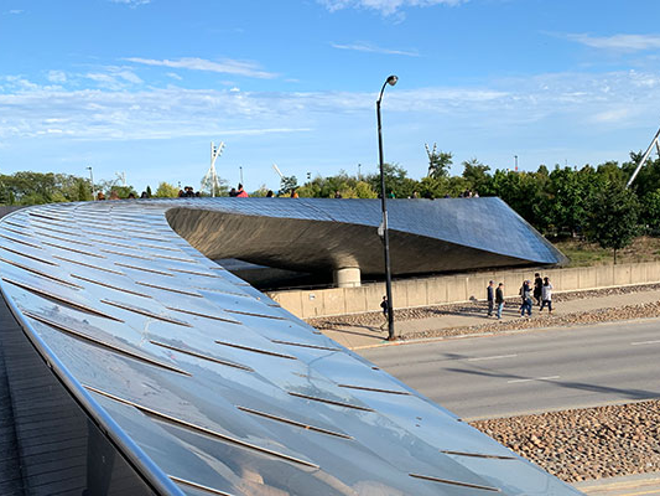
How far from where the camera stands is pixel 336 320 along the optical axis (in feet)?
66.3

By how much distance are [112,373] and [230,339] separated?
1205mm

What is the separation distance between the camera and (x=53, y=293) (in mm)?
3414

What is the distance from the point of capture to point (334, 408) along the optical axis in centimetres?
285

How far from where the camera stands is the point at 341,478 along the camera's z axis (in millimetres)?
2119

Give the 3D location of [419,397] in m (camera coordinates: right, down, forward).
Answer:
(0.55, 0.92, 3.49)

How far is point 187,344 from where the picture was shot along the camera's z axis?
3172 mm

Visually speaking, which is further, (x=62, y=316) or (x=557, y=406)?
(x=557, y=406)

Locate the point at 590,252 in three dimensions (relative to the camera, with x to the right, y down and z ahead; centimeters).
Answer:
(1490, 25, 3280)

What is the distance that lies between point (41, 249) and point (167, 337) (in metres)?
2.60

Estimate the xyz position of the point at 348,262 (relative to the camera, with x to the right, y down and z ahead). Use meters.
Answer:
(0.78, 0.60, 23.75)

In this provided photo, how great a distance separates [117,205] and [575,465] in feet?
33.2

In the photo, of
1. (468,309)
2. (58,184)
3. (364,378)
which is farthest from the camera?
(58,184)

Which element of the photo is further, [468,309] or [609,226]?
[609,226]

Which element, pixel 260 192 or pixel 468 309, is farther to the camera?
pixel 260 192

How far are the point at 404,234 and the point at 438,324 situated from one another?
410 centimetres

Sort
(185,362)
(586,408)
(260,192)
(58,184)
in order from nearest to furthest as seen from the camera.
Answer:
(185,362) → (586,408) → (260,192) → (58,184)

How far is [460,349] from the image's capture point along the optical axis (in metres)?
15.3

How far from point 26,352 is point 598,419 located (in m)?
9.19

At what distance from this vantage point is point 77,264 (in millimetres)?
4577

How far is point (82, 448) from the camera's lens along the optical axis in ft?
6.73

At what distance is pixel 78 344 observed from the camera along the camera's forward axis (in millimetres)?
2578

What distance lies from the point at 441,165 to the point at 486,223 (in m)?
39.0
